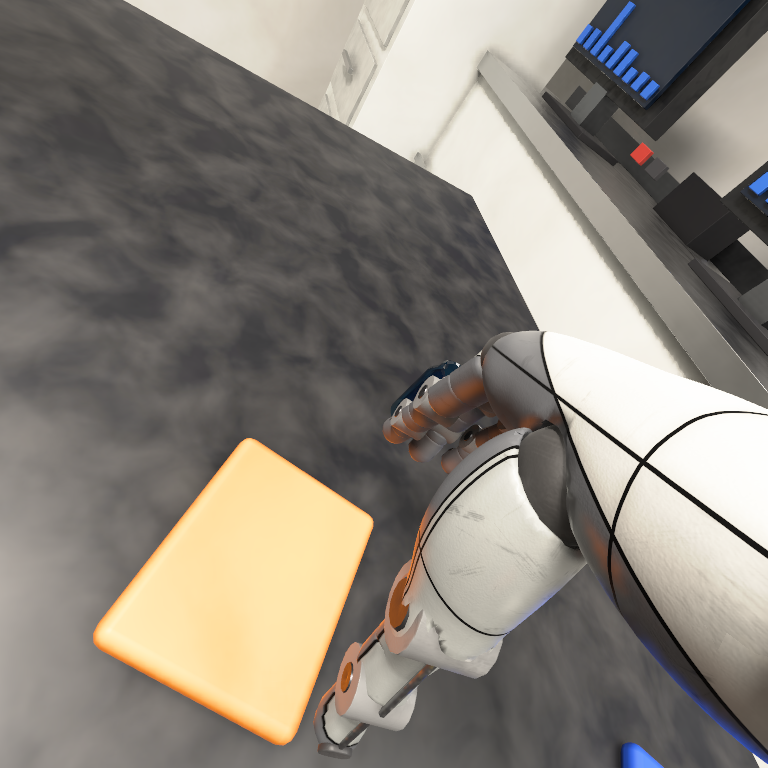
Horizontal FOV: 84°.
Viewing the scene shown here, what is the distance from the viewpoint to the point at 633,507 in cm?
6.0

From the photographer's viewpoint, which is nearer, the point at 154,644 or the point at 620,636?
the point at 154,644

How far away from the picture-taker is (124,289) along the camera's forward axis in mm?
260

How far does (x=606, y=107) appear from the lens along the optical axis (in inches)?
53.78

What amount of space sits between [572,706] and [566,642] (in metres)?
0.04

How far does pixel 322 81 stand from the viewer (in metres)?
2.41

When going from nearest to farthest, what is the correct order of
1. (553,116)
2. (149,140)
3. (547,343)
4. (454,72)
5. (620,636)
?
1. (547,343)
2. (620,636)
3. (149,140)
4. (553,116)
5. (454,72)

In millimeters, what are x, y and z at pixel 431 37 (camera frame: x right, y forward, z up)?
(164, 1460, 1194)

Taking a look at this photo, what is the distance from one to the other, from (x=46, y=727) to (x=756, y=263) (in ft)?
6.03

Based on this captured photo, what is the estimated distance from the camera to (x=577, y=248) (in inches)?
42.37

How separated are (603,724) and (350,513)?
211mm

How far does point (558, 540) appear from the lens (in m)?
0.08

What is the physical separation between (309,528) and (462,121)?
180.4cm

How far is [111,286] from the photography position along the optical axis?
10.08 inches

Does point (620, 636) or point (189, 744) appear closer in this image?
point (189, 744)

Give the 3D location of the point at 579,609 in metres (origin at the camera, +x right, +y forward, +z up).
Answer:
(0.143, 0.310, -0.165)

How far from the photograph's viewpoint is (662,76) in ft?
3.79

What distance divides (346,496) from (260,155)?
368 mm

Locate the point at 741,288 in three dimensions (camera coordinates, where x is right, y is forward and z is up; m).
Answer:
(1.153, 1.366, 0.308)

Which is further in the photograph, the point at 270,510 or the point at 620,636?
the point at 620,636

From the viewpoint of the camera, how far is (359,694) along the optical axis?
11.4 cm

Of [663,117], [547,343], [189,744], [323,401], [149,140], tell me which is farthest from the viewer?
[663,117]

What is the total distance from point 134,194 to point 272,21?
255.4 cm
